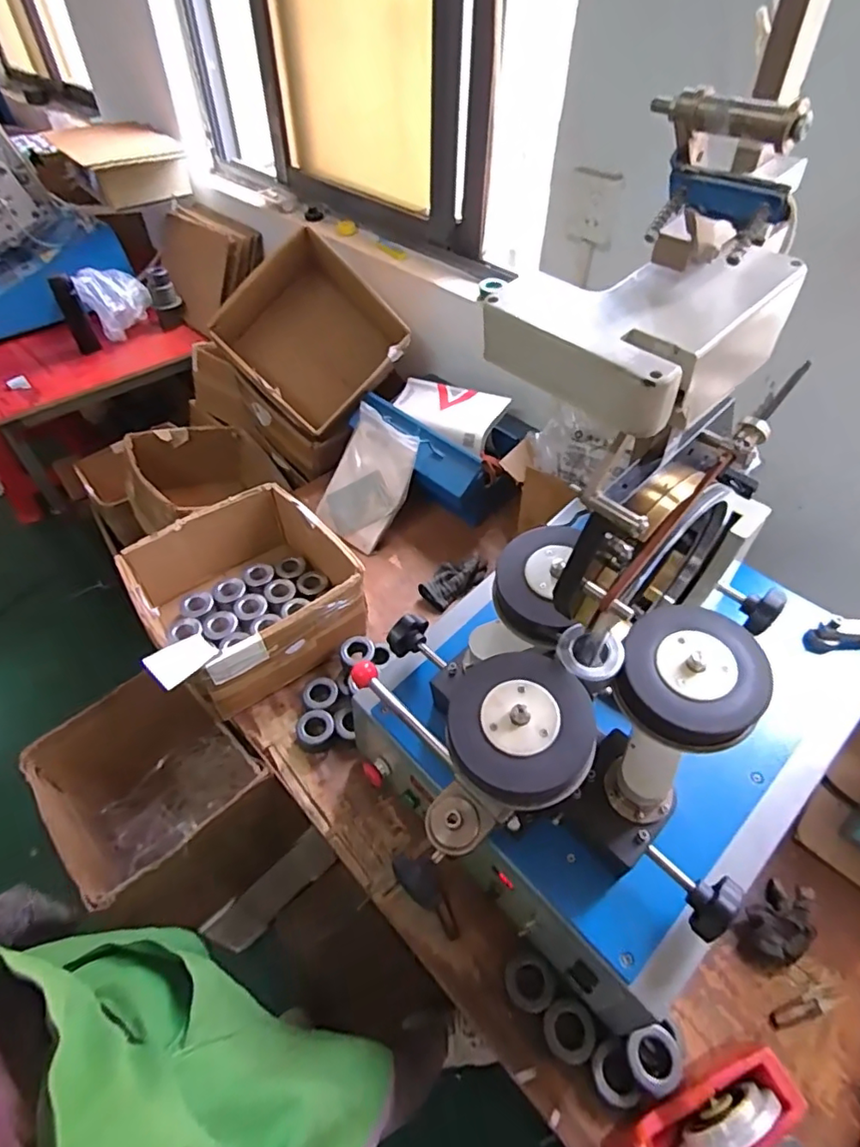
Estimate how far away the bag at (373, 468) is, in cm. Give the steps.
Opposite edges: (394, 427), (344, 542)
Real size ≈ 27.2 cm
Apparent size = √((394 − 344)² + (542 − 427)²) = 125 px
Focal length ≈ 560 px
Depth = focal length × real size / apparent size = 560 × 27.2 / 125 = 121.9 cm
